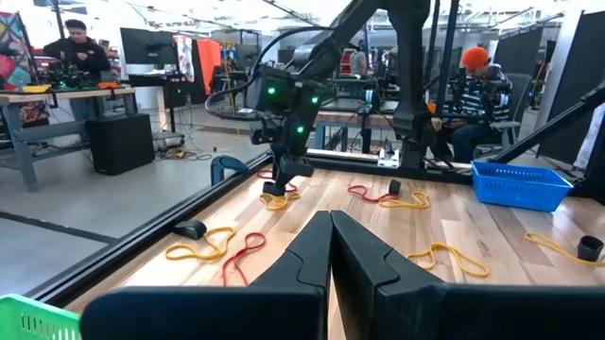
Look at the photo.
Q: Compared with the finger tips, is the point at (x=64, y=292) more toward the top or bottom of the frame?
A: Bottom.
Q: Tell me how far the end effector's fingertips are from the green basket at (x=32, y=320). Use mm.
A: ~289 millimetres.
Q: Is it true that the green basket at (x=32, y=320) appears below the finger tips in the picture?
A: Yes.
